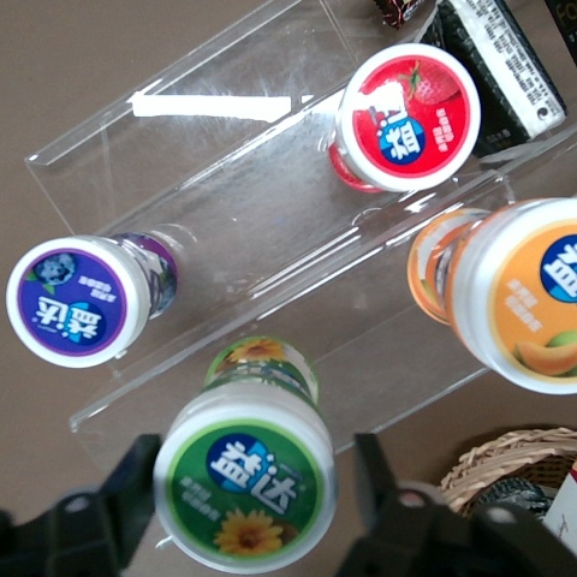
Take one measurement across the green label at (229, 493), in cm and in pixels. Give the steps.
Physical size ≈ 4.5 cm
Edge pixels: (170, 506), (321, 475)
Size in pixels = √((321 - 170)² + (506 - 475)²) = 154 px
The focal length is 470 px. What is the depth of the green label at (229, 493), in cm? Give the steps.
Distance = focal length · physical size / size in pixels = 470 · 4.5 / 154 = 13.7 cm
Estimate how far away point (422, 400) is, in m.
0.22
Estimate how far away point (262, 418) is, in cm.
13.2
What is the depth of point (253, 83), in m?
0.34
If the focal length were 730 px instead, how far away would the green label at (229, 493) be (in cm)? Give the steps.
Distance = focal length · physical size / size in pixels = 730 · 4.5 / 154 = 21.3 cm
